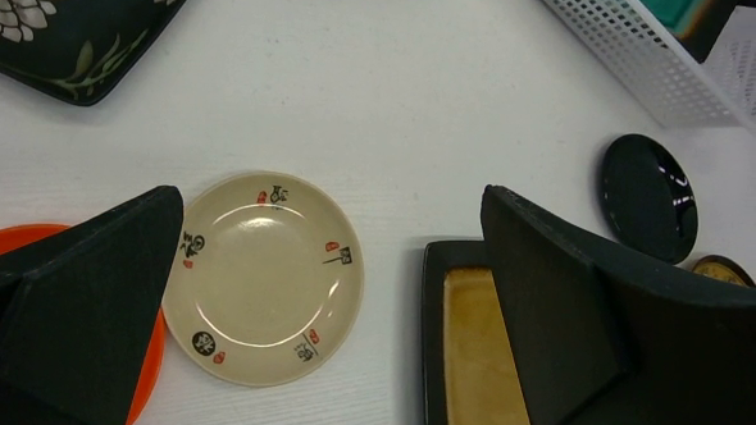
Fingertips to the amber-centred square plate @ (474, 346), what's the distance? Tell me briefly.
The amber-centred square plate @ (474, 346) sits 33.9 centimetres from the gripper's fingertips.
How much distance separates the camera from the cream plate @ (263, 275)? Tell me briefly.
The camera is separated from the cream plate @ (263, 275) by 37.1 centimetres.
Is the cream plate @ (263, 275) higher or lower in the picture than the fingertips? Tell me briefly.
In the picture, the cream plate @ (263, 275) appears lower than the fingertips.
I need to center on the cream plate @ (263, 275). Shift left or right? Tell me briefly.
Relative to my fingers, the cream plate @ (263, 275) is on my left.
